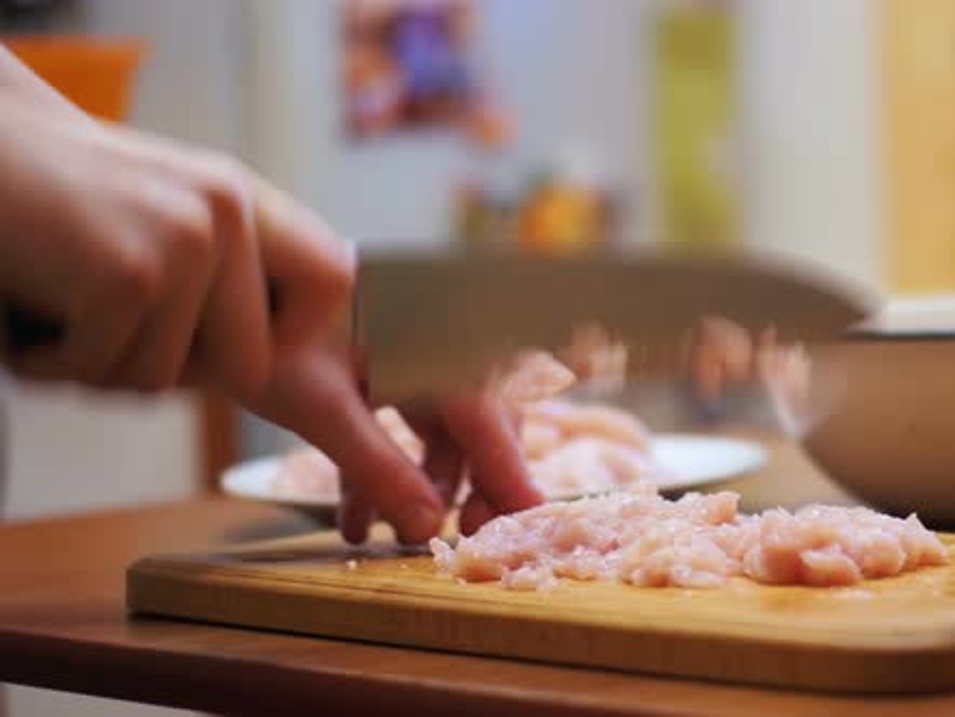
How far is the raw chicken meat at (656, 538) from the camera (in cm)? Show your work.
Edge pixels: (429, 541), (942, 541)
Actual size ~ 16.9 cm
Size in the image = 942 - 429 = 513 px
Focal length ~ 2880 px
Depth = focal length * actual size / size in the image = 2880 * 16.9 / 513 = 94.9 cm
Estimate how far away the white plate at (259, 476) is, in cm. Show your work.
Edge pixels: (219, 486), (768, 458)
Actual size ~ 23.7 cm
Size in the image = sqrt((768 - 219)**2 + (486 - 458)**2) = 550 px
Depth = focal length * actual size / size in the image = 2880 * 23.7 / 550 = 124.1 cm
